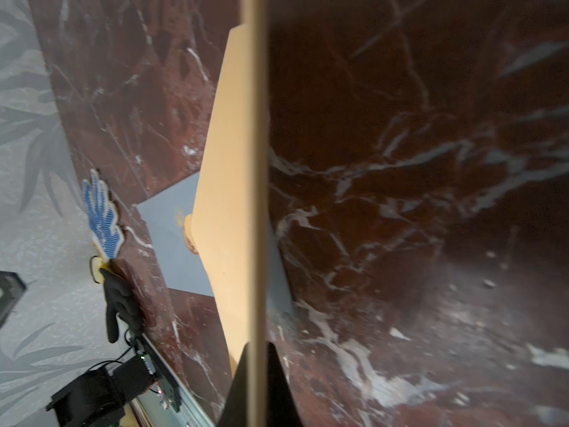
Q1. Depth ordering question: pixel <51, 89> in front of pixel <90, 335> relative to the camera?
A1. Yes

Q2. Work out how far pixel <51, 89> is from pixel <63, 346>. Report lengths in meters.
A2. 0.610 meters

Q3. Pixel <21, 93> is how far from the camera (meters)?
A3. 0.432 meters

